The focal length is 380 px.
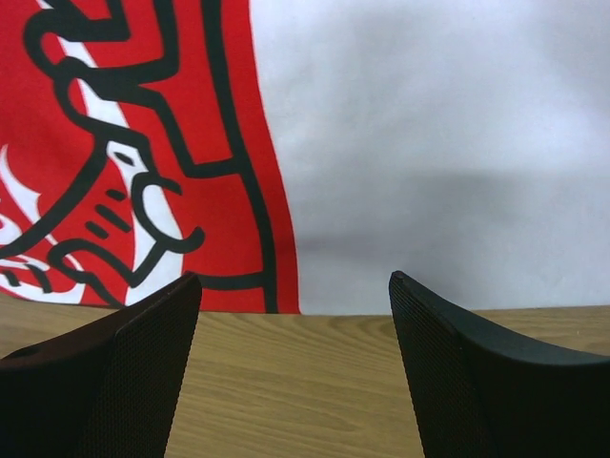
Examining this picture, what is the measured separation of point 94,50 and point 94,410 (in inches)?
5.00

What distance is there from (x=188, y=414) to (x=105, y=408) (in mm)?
223

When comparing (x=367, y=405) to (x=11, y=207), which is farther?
(x=367, y=405)

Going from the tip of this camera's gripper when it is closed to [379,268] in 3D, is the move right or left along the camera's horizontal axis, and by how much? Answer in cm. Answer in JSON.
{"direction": "right", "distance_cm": 3.8}

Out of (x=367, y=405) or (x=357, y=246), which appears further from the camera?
(x=367, y=405)

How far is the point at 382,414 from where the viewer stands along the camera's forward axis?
0.211m

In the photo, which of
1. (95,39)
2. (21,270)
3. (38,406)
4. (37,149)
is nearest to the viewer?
(38,406)

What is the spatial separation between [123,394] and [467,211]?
132 mm

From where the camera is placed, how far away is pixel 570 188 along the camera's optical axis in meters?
0.135

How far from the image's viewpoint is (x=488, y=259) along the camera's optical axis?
0.155 meters

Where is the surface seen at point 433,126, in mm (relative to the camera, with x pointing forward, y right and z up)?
(133, 45, 37)

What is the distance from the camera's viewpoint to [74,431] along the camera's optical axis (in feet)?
0.235

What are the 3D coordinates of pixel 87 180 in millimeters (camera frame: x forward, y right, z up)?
(168, -100, 23)

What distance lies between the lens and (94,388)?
7.8cm

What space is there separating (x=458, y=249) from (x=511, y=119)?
0.054 m

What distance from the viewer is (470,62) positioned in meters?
0.121

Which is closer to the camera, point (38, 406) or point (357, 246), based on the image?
point (38, 406)

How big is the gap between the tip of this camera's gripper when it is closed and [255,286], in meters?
0.033

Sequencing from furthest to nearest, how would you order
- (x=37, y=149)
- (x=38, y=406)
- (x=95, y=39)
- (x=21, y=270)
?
1. (x=21, y=270)
2. (x=37, y=149)
3. (x=95, y=39)
4. (x=38, y=406)

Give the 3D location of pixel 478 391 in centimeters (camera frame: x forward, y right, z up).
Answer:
(7.3, 3.4, -3.2)

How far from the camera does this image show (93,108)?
150 millimetres

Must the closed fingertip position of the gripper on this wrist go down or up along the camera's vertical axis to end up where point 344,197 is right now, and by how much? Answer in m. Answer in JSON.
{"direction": "up", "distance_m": 0.033}

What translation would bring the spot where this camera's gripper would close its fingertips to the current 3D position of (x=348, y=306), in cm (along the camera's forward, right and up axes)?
(2.3, 2.5, -1.5)

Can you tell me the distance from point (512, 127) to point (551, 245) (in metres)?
0.050

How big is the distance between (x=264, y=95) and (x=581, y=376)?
4.62 inches

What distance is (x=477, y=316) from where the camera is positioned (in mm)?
97

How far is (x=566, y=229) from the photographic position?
140 mm
